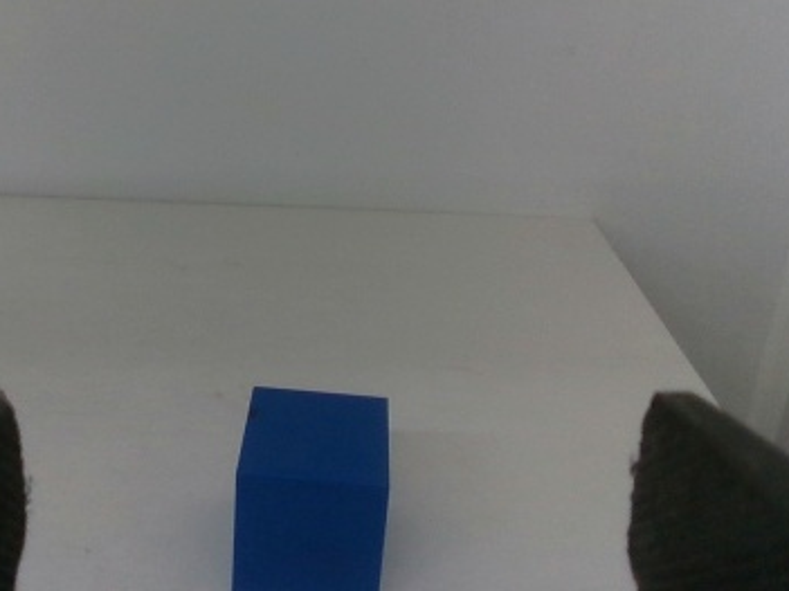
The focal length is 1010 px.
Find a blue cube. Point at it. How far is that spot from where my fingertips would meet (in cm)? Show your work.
Where the fingertips would meet: pixel (328, 465), depth ~ 11.9 cm
Blue cube: pixel (313, 470), depth ~ 32.7 cm
Ahead = object depth - fingertip depth = 32.7 - 11.9 = 20.8 cm
Right of the fingertips ~ 0.8 cm
Down from the fingertips ~ 5.8 cm
Distance = sqrt(ahead**2 + right**2 + down**2) = sqrt(20.8**2 + 0.8**2 + 5.8**2) = 21.6 cm
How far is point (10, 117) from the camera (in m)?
0.646
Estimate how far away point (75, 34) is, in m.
0.625
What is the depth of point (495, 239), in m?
0.634
